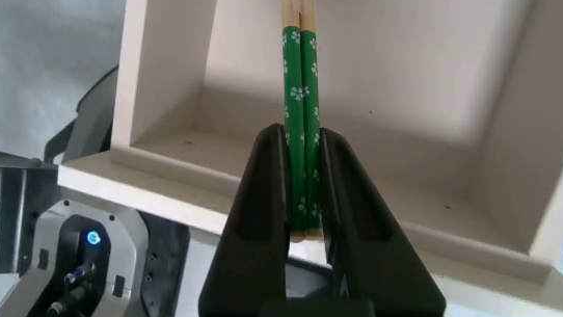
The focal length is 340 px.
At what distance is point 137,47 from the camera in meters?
0.255

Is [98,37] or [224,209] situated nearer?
[224,209]

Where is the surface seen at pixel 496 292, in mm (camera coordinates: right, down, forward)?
(135, 84, 217)

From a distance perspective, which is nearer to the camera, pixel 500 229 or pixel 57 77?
pixel 500 229

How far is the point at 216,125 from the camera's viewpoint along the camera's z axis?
0.411 m

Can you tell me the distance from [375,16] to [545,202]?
22.6cm

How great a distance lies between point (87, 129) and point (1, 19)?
1.729ft

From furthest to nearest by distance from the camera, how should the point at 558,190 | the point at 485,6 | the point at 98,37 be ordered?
the point at 98,37
the point at 485,6
the point at 558,190

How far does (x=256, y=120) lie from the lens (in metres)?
0.401

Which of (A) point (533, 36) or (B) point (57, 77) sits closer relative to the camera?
(A) point (533, 36)

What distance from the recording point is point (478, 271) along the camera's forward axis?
0.780ft

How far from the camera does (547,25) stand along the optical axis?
0.281 m

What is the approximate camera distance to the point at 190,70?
35.6cm

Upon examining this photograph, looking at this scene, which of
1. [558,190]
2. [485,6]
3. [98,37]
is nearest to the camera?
[558,190]

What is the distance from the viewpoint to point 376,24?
1.144 feet

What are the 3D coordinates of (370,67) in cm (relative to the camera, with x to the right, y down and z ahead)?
(9.5, -9.8, 36.1)

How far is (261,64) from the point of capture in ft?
1.256

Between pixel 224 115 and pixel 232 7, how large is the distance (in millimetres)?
122

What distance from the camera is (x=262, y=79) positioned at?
388 millimetres

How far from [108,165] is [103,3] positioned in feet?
2.138

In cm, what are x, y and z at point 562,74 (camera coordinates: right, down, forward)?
(20.6, -6.2, 24.9)

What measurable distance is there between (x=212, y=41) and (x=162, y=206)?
218 millimetres

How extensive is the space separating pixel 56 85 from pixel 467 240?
3.141 feet
